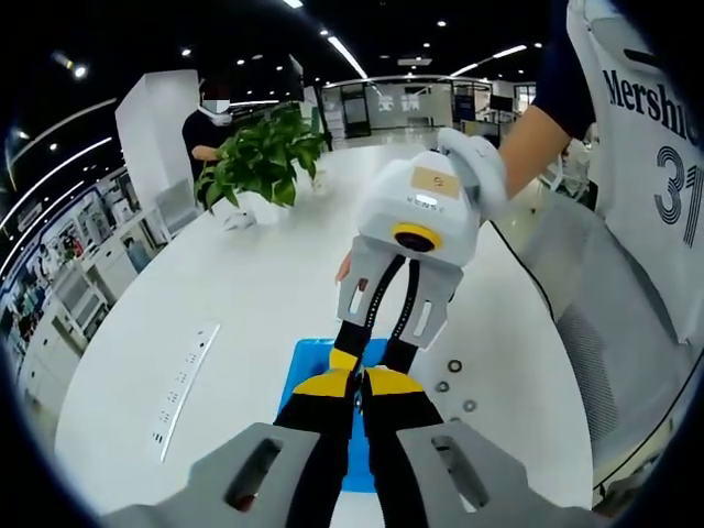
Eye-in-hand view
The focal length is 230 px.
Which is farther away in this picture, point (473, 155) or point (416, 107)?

point (416, 107)

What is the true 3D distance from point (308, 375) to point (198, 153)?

54.5in

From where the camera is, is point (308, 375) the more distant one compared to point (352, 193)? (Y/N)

N

